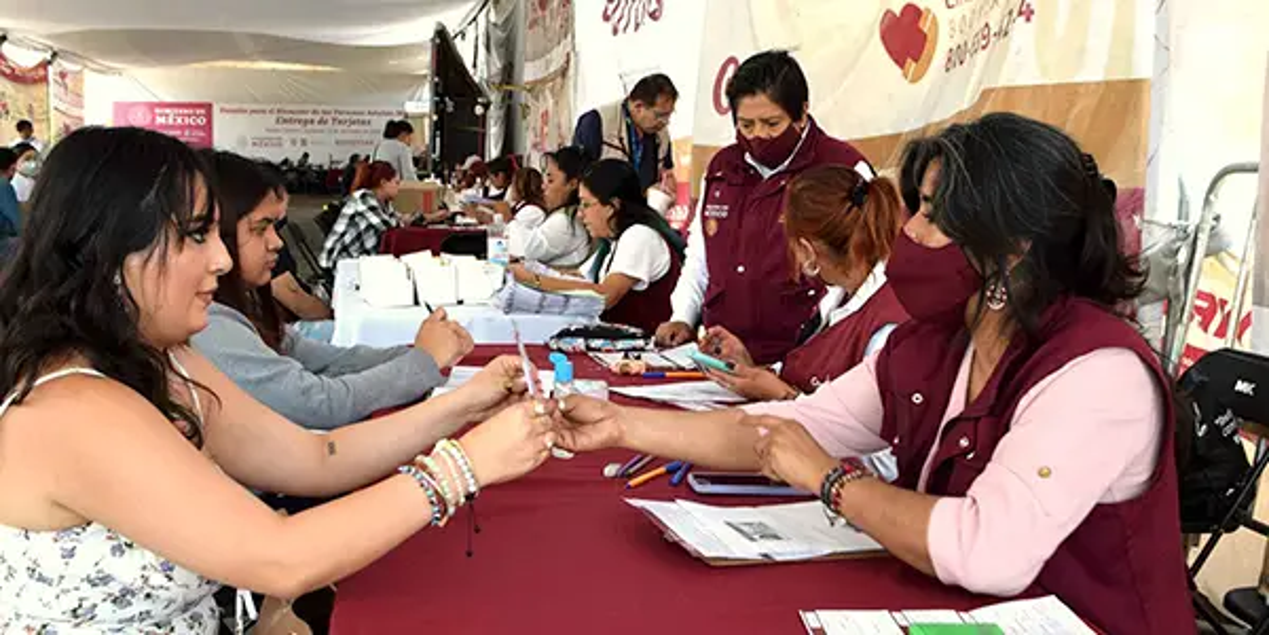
Work out which of the pink face mask near (931, 280) and the black backpack is closer to the camera.
[1] the black backpack
[2] the pink face mask
2
Work out which of pixel (764, 242) and pixel (973, 288) is closer to the camera.
[1] pixel (764, 242)
[2] pixel (973, 288)
2
Work out which of the clipboard and pixel (267, 434) is closer to the camera.
[1] pixel (267, 434)
[2] the clipboard
2
Where along the depth axis is the document on table near (756, 530), counting from the camera?
[1] 1.02 metres
[2] 1.88 metres
2
Tell me the distance from the viewpoint to pixel (946, 379).
[1] 1.95 metres
[2] 0.67 metres
[3] 1.14 metres
[4] 3.34 metres
1
What's the distance between the document on table near (756, 530) and the pink face mask near (931, 280)?
[1] 0.17 metres
[2] 0.36 metres
2
